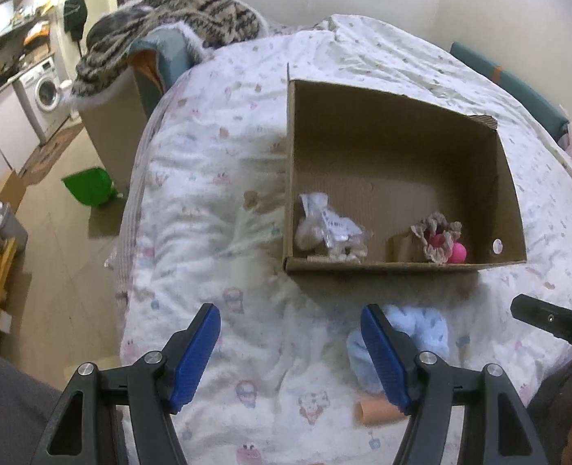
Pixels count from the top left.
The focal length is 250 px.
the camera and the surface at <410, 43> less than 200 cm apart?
Yes
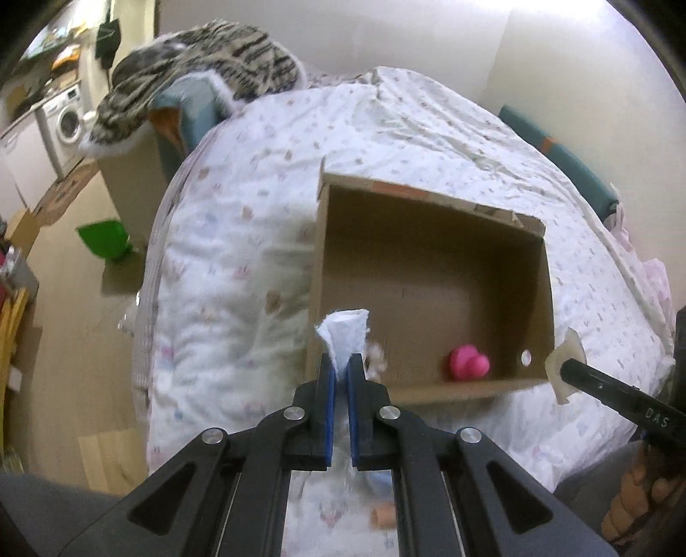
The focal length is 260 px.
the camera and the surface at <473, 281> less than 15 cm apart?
No
